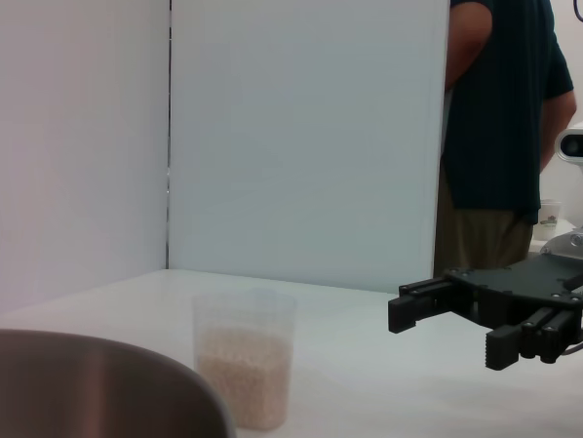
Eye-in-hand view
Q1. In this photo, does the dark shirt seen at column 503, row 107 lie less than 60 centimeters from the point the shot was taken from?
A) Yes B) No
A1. B

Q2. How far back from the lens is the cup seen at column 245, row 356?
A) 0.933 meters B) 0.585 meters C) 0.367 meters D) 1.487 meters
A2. C

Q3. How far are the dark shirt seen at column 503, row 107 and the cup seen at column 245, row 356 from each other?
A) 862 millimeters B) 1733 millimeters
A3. A

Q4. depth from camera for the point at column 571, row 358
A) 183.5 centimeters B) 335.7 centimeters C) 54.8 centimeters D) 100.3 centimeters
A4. C

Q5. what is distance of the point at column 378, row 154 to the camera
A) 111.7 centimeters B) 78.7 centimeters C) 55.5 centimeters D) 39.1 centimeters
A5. B

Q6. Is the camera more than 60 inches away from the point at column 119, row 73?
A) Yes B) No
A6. B

